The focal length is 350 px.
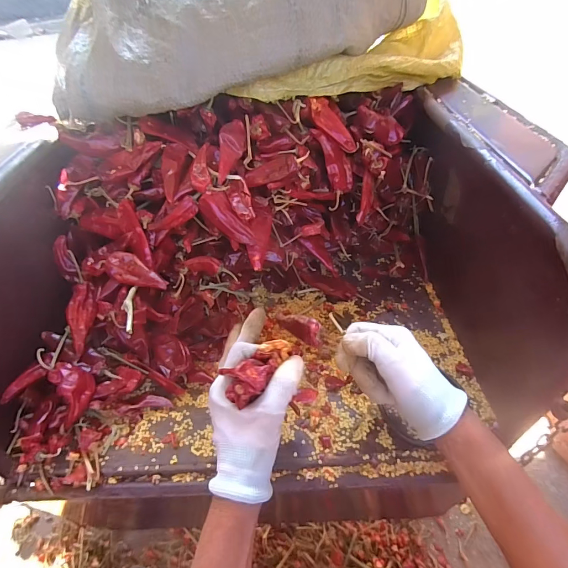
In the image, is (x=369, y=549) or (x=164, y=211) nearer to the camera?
(x=164, y=211)

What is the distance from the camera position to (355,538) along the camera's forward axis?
0.649 meters

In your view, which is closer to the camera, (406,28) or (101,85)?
(101,85)

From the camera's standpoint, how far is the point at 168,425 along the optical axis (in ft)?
1.309

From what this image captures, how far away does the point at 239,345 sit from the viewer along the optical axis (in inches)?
12.93

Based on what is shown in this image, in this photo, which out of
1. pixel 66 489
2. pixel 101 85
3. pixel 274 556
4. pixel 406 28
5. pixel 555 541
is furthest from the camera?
pixel 274 556

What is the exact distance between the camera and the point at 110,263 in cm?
42.7

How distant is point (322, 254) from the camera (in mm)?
519

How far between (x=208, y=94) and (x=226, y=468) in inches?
16.09

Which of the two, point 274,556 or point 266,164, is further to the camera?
point 274,556

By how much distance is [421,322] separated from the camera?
48.0 cm

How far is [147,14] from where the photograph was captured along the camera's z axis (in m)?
0.417

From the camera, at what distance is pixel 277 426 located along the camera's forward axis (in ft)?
0.953

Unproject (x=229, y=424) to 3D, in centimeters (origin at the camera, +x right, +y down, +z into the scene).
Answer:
(-4.6, 11.8, 29.3)

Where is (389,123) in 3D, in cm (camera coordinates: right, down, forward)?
(14.8, -22.4, 48.5)

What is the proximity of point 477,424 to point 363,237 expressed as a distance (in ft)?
1.074

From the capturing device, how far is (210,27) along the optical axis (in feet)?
1.324

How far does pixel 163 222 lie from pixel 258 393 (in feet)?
0.842

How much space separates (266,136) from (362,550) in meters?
0.729

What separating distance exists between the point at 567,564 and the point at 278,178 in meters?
0.436

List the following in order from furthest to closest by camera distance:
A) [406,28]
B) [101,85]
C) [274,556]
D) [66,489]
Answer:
[274,556]
[406,28]
[101,85]
[66,489]

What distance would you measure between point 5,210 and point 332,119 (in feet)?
1.359

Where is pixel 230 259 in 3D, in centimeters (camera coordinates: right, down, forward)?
(-7.1, -3.2, 46.0)
